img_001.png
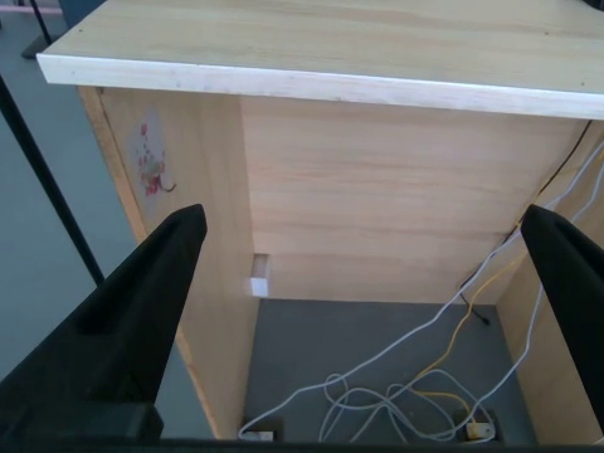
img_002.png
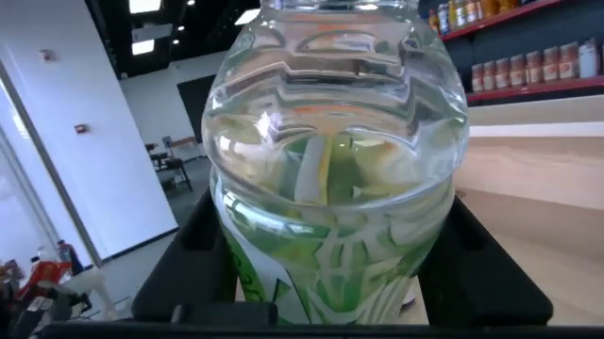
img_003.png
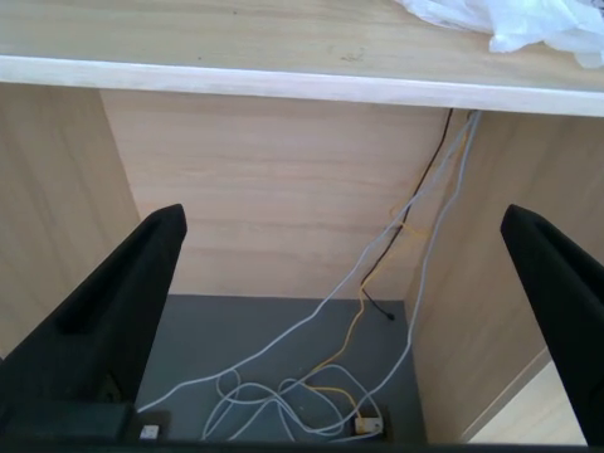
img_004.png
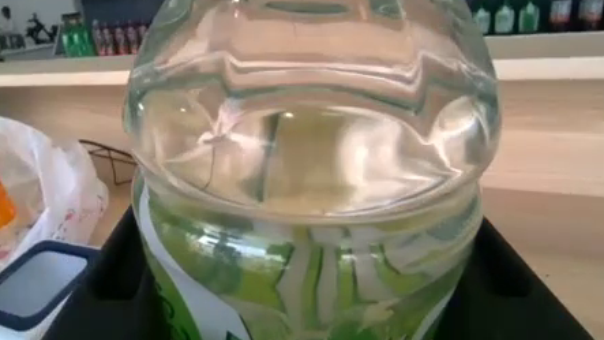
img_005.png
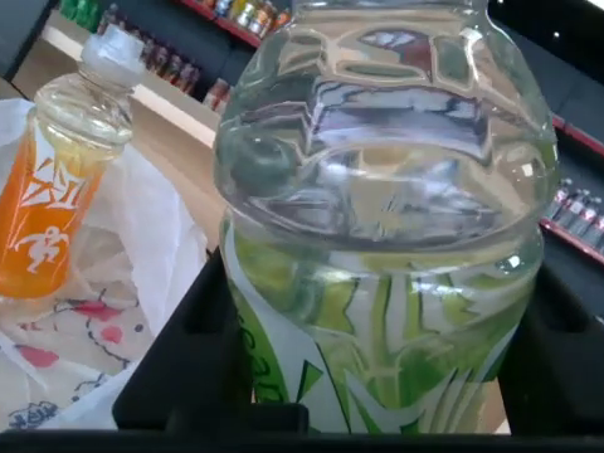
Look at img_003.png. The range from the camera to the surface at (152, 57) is 27 centimetres.
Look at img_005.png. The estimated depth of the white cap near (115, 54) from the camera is 29 centimetres.
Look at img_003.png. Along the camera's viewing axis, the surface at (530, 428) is 74 centimetres out.
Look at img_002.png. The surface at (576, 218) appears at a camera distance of 46 centimetres.
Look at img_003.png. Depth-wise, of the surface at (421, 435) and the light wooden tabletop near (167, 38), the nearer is the light wooden tabletop near (167, 38).
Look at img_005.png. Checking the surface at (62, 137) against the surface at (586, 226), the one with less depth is the surface at (62, 137).
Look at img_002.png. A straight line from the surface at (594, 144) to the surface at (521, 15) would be 157 centimetres long.
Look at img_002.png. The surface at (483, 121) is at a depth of 51 centimetres.
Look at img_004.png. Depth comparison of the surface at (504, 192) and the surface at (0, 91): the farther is the surface at (0, 91).
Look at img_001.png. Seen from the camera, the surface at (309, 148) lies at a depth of 86 centimetres.
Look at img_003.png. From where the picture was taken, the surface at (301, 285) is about 123 centimetres away.
